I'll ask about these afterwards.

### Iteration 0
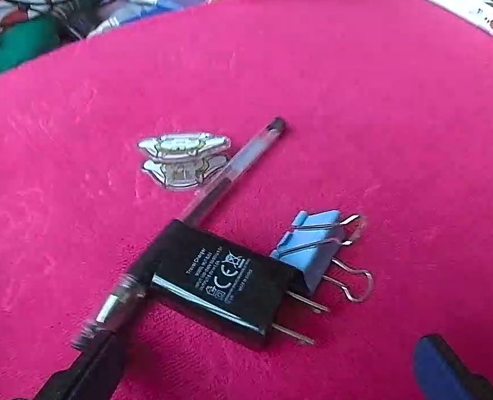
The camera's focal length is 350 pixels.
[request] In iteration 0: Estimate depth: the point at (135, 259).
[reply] Estimated at 123 mm.
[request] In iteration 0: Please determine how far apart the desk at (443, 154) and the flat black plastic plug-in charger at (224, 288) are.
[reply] It's about 154 mm.

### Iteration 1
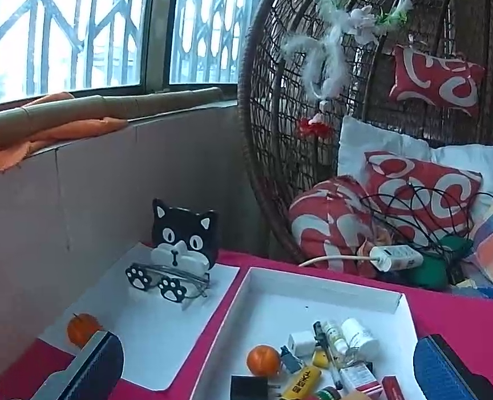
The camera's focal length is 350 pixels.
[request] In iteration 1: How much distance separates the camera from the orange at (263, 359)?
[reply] Its depth is about 374 mm.
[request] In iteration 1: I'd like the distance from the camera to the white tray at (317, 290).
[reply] Close to 528 mm.
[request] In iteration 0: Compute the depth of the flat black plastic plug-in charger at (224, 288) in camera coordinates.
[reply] I'd say 110 mm.
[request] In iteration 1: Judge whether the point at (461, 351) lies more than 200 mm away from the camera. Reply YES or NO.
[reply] YES
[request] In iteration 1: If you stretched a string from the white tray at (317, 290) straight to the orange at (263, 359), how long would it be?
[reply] roughly 185 mm
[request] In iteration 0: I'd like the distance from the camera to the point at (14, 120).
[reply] Approximately 193 mm.
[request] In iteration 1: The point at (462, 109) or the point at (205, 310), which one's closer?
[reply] It's the point at (205, 310).
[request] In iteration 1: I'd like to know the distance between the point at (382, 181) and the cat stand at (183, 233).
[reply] It comes to 631 mm.
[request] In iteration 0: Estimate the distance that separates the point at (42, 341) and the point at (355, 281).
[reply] It comes to 125 mm.
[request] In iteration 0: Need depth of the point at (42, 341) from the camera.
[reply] 109 mm from the camera.
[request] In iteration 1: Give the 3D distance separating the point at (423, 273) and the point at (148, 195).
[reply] My estimate is 575 mm.
